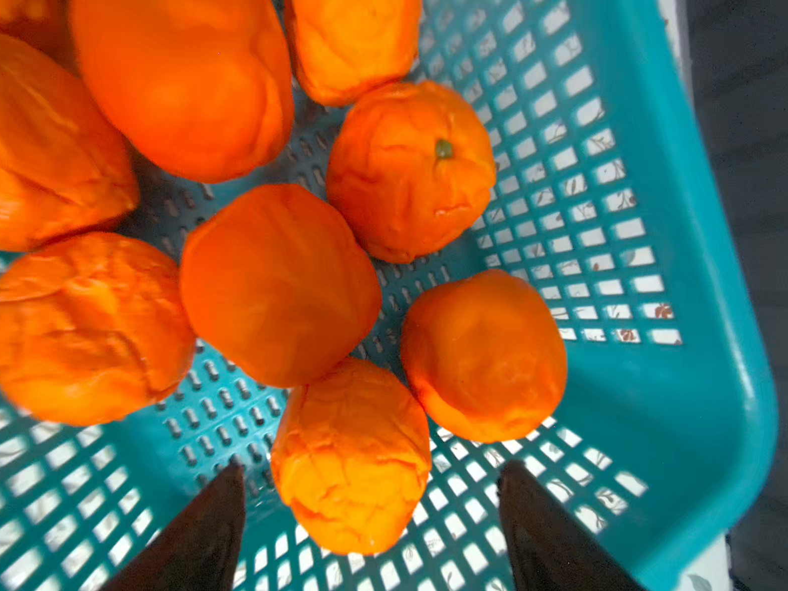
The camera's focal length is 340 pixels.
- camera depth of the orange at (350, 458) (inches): 4.7
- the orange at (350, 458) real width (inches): 2.4
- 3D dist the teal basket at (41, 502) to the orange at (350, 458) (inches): 4.6
